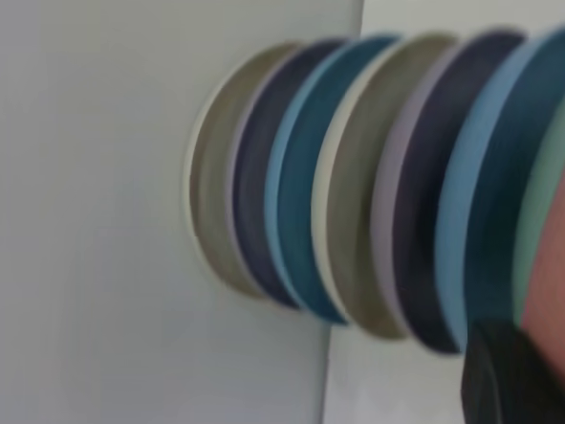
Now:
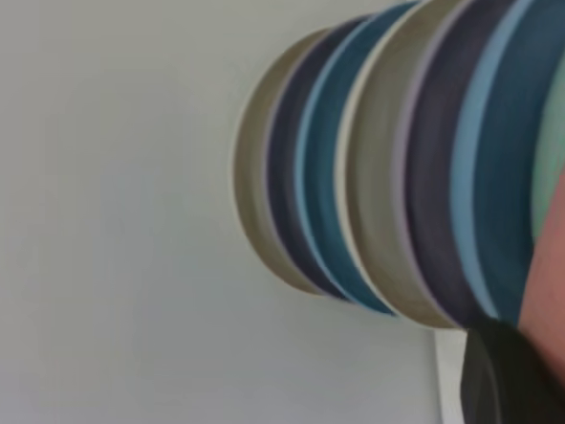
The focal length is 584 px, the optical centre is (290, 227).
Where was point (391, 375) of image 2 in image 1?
[283, 396]
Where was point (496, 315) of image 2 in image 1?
[465, 322]
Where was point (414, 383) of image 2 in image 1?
[302, 406]
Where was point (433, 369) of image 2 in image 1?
[320, 395]
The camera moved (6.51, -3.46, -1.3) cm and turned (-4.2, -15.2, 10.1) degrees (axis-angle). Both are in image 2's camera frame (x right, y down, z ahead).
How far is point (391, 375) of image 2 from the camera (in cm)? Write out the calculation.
Same point in image 1: (283, 396)
Lens distortion: small
With the camera's turn undone = (283, 396) rotated by (4.2, 15.2, -10.1) degrees = (466, 341)
Parallax in x = 466 - 391 = 75 px
Pixels from centre = 466 - 290 = 176 px
Depth = (focal length * move right - pixels from centre * move ahead) / parallax = (584 * 6.51 - 176 * (-1.3)) / 75 = (3801.84 - (-228.8)) / 75 = 4030.64 / 75 = 53.7 cm
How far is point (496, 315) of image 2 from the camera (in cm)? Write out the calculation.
Same point in image 1: (465, 322)
Lens distortion: small
With the camera's turn undone = (465, 322) rotated by (4.2, 15.2, -10.1) degrees = (663, 237)
Parallax in x = 663 - 496 = 167 px
Pixels from centre = 663 - 290 = 373 px
Depth = (focal length * move right - pixels from centre * move ahead) / parallax = (584 * 6.51 - 373 * (-1.3)) / 167 = (3801.84 - (-484.9)) / 167 = 4286.74 / 167 = 25.7 cm
